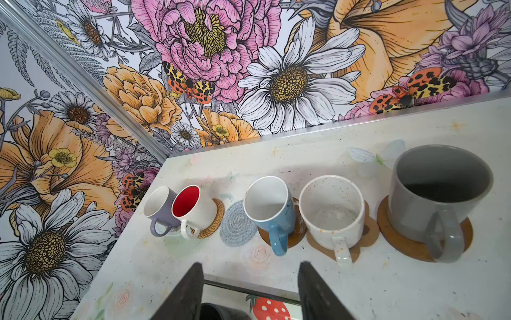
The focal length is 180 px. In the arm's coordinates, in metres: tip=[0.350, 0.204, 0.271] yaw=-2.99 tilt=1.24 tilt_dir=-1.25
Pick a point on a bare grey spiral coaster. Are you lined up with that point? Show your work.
Bare grey spiral coaster: at (236, 224)
Going straight down, the gripper lands at: (322, 317)
Gap right in the image: about -0.156 m
Gap up in the image: about 0.172 m
Image right, in the arm's axes = (cos(yaw), sin(yaw)) = (cos(-2.99), sin(-2.99)) = (-0.989, -0.151)
Image up, in the arm's axes = (-sin(yaw), cos(yaw)) = (0.151, -0.989)
Move = gap right * image right + gap up * image up = -0.156 * (-0.989, -0.151) + 0.172 * (0.151, -0.989) = (0.180, -0.147) m
Target = tip + move = (0.350, 0.204) + (0.180, -0.147) = (0.530, 0.057) m
Length of the move = sqrt(0.180^2 + (-0.147)^2) = 0.232 m
Lined up (within 0.02 m)? 0.232 >= 0.02, so no
